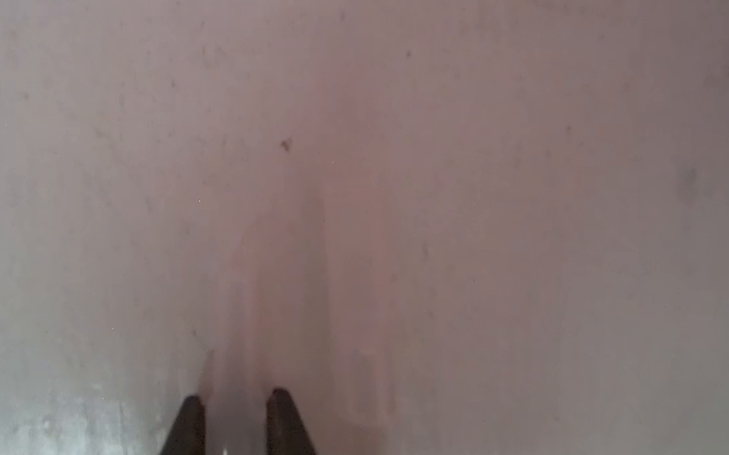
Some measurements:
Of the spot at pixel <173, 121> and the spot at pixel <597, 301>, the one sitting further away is the spot at pixel <597, 301>.
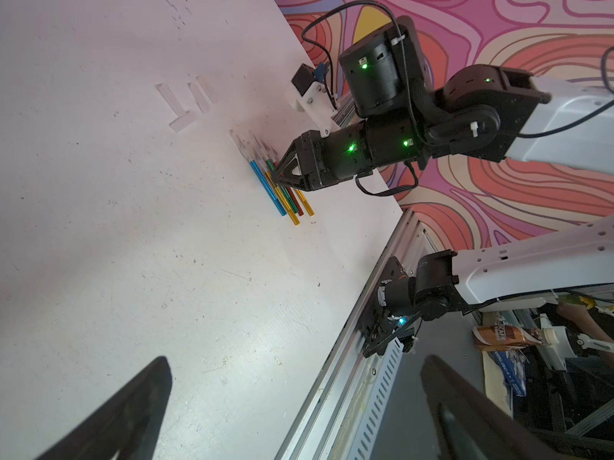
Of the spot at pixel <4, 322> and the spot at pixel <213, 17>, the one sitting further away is the spot at pixel <213, 17>.
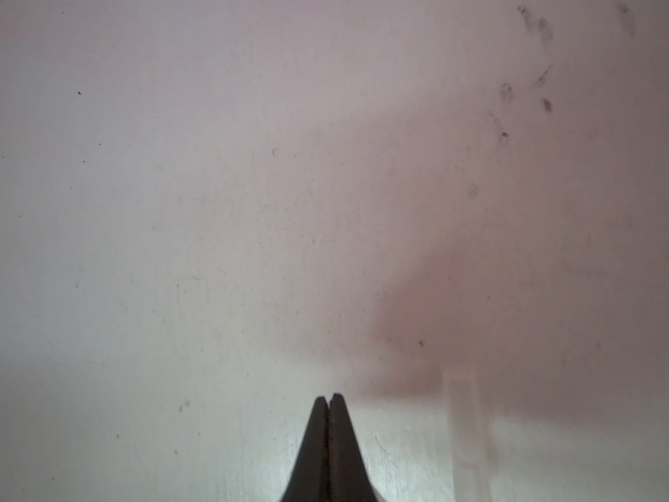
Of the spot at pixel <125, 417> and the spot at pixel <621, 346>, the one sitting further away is the spot at pixel <125, 417>.
